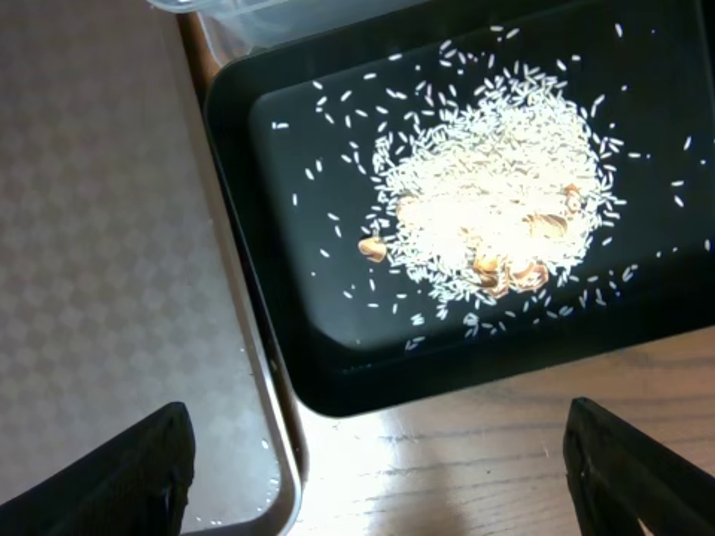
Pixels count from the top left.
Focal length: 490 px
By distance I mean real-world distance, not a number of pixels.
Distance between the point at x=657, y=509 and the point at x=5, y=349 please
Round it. 35 centimeters.
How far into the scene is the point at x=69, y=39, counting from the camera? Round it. 27 centimeters.
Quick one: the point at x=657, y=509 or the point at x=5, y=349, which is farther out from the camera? The point at x=5, y=349.
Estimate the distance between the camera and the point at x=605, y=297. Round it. 28 centimeters.
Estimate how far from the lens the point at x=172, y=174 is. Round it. 28 centimeters.
